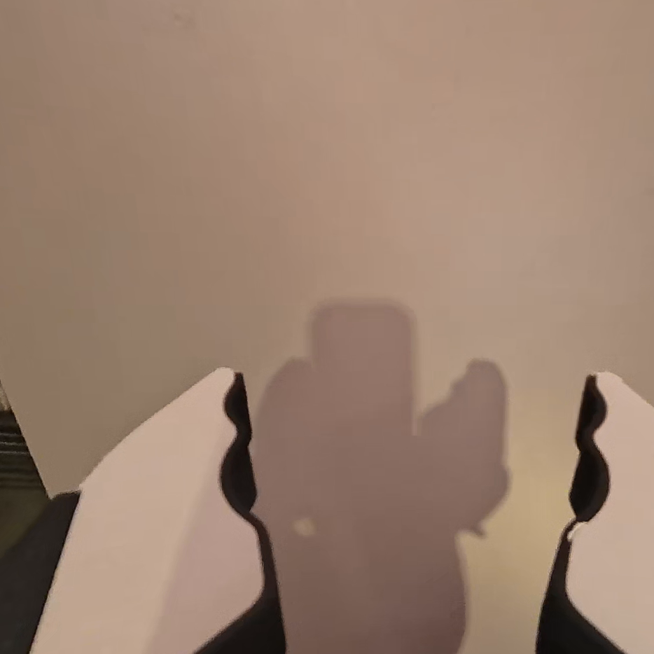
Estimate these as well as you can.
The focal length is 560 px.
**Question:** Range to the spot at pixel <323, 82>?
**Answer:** 30.9 centimetres

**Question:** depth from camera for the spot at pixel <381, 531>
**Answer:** 25.9 centimetres

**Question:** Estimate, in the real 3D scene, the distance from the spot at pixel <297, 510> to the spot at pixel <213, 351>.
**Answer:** 9.0 centimetres

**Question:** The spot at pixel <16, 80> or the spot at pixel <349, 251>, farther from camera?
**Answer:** the spot at pixel <16, 80>

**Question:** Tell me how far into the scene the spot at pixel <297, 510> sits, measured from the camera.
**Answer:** 27.0 centimetres

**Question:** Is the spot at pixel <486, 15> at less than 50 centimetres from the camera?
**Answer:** yes

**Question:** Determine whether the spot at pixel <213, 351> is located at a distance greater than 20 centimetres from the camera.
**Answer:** yes

